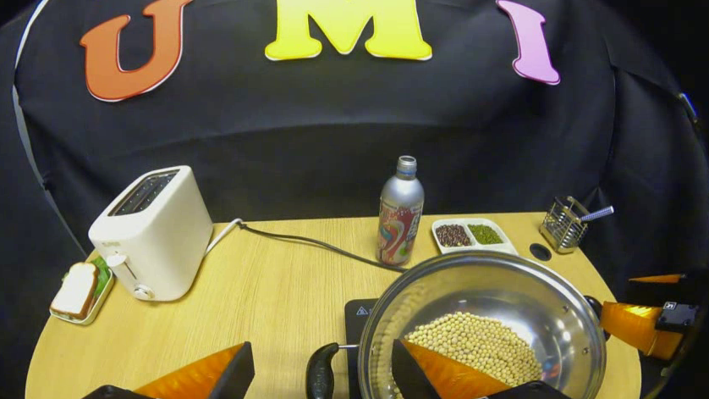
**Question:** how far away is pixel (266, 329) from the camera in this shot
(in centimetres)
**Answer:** 29.3

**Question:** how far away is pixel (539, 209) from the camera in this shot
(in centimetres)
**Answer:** 69.5

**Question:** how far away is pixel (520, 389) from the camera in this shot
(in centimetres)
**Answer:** 6.4

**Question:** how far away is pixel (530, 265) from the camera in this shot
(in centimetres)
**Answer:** 24.2

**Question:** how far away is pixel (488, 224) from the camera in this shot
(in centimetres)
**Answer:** 48.7

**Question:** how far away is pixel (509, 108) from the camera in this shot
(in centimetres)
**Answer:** 56.0

